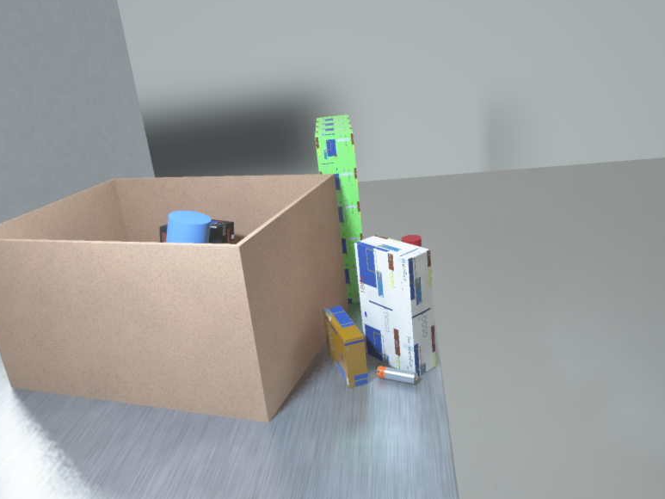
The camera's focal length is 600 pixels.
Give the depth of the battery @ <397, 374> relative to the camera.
75.0 cm
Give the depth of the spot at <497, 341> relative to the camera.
260.5 cm
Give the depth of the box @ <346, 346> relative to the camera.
73.3 cm
